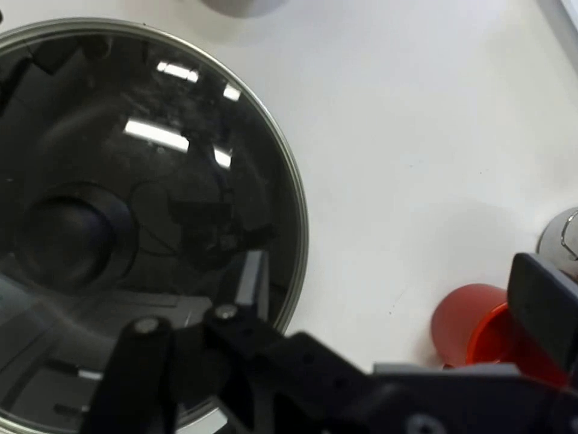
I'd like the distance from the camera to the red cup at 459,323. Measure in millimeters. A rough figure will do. 336 mm
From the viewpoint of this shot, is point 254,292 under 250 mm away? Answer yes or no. yes
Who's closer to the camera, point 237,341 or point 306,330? point 237,341
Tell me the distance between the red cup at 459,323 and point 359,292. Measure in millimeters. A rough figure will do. 86 mm
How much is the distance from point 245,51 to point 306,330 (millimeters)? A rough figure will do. 244 mm
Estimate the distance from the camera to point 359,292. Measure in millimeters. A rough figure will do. 385 mm
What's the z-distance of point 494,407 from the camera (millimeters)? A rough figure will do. 85 mm
